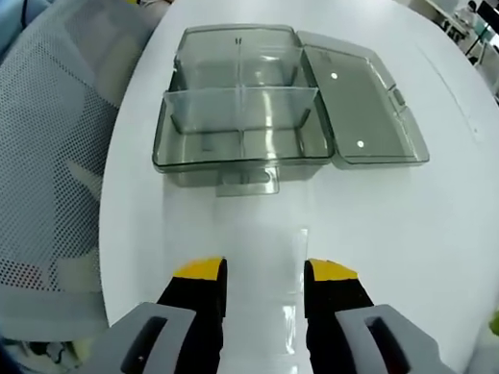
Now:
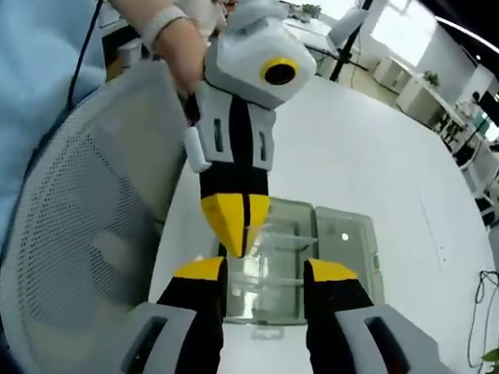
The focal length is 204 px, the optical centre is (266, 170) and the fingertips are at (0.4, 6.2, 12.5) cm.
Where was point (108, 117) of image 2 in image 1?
[59, 25]
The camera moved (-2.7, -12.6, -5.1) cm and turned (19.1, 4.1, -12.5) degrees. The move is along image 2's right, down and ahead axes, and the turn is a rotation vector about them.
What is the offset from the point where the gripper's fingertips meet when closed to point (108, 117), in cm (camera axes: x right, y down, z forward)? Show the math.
Match in image 1: (59, 25)
Lens distortion: too large to triangulate
Estimated depth ~ 18.9 cm
Right of the camera ~ -19.4 cm
Down from the camera ~ -6.4 cm
Offset = (right, down, depth) - fingertips = (-19.4, -6.4, 18.9) - (0.4, 6.2, 12.5) = (-19.8, -12.6, 6.4) cm
Between the fingers? no
